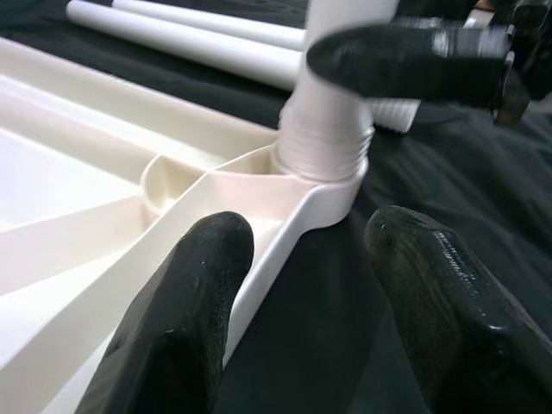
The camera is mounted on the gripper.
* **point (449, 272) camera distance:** 0.064 m
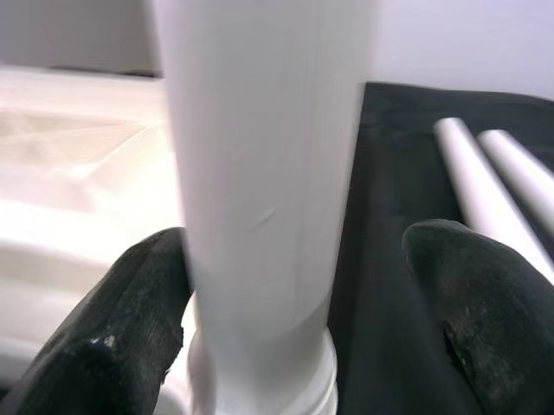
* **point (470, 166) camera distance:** 0.259 m
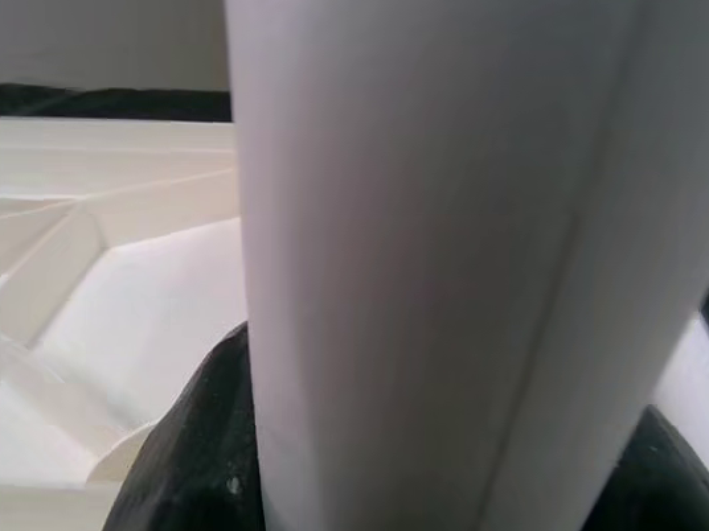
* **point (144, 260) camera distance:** 0.232 m
